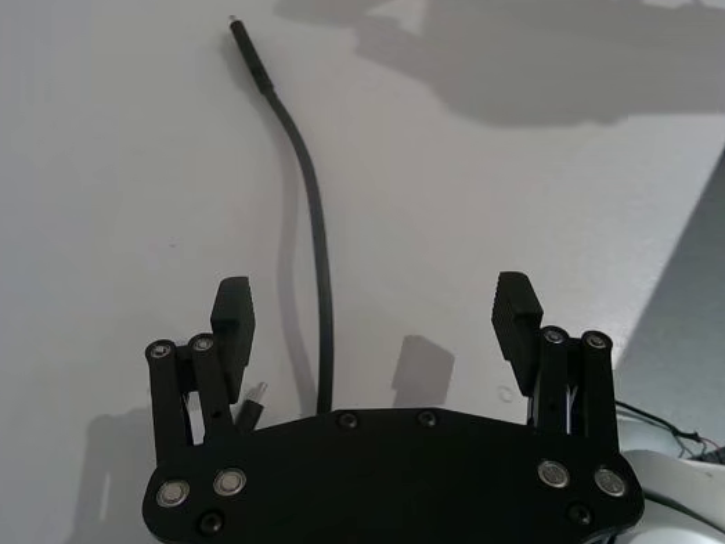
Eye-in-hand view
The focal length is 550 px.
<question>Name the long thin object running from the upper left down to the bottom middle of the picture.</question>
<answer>A black cable</answer>
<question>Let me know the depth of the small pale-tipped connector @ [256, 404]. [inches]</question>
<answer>8.4</answer>
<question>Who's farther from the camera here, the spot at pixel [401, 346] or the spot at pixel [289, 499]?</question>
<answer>spot at pixel [401, 346]</answer>
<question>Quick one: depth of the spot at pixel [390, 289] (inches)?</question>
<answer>8.9</answer>
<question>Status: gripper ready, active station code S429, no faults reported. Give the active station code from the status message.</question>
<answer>S429</answer>
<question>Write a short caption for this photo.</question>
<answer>Open gripper above a black cable</answer>
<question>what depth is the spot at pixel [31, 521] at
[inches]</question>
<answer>7.9</answer>
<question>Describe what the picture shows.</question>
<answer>A black two-fingered gripper is held open over a pale surface where a dark cable lies, with shadows falling across it.</answer>
